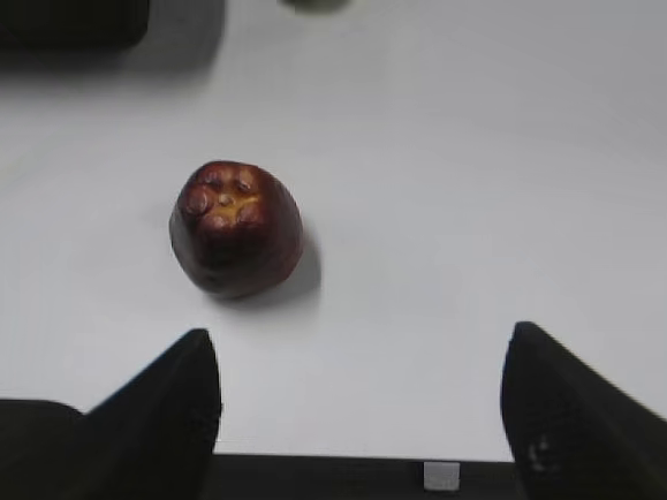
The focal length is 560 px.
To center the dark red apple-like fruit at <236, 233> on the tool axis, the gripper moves 2.2 inches left and 1.0 inches down.
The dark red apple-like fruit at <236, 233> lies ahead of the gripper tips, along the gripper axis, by 5.7 inches.
